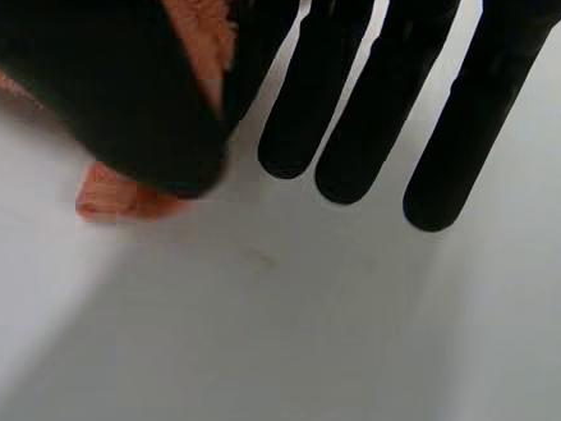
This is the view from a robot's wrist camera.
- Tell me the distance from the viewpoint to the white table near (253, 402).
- around 5.1 in
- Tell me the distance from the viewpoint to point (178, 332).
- around 5.2 in
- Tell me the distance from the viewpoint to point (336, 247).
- around 6.2 in
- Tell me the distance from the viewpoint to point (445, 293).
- around 6.3 in
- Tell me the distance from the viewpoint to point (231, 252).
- around 5.8 in
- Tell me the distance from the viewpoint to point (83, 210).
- around 5.7 in
